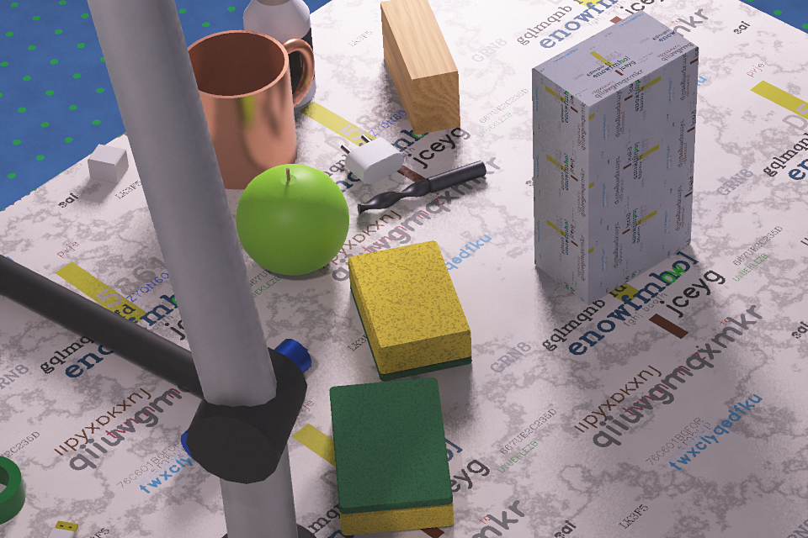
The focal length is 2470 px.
Question: What's the range from the camera to the charger located at [373, 160] (feet)?
Answer: 6.2 feet.

Question: What is the depth value of the spot at [32, 414] (feet)?
Answer: 5.6 feet.

Question: Is the sponge located at [390, 456] further away from the camera than the block located at [420, 65]? Yes or no?
Answer: No.

